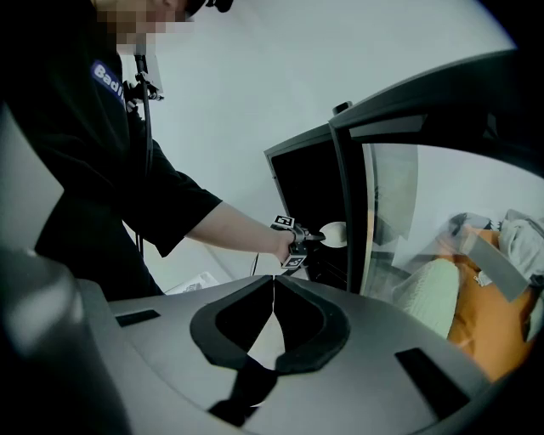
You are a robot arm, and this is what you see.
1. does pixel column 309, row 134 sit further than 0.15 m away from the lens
Yes.
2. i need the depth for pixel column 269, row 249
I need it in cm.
32 cm.
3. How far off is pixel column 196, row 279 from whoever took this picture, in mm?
863 mm or so.
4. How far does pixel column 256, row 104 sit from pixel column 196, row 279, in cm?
approx 132 cm
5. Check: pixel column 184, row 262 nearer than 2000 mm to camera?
Yes.
